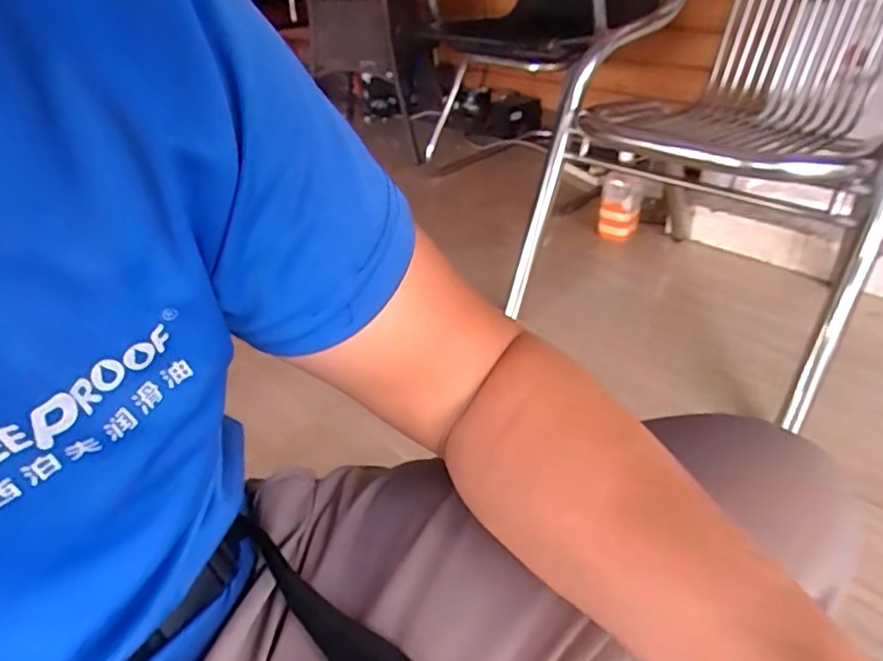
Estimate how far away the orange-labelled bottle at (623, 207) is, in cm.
150.7
